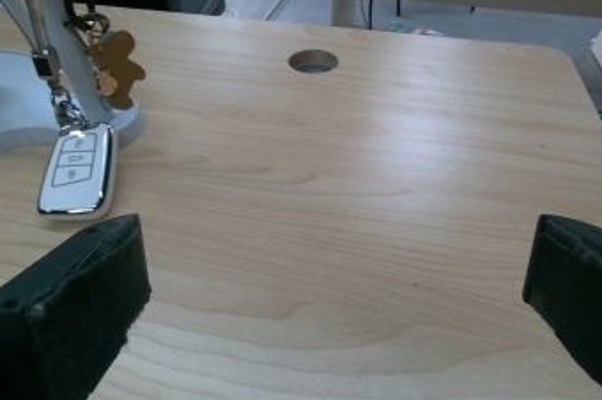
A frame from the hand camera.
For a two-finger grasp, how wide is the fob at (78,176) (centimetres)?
3.9cm
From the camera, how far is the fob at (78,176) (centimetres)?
23.6cm
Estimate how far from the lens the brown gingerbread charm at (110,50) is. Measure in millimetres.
261mm
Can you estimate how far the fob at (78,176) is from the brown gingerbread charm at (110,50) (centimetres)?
9.1cm
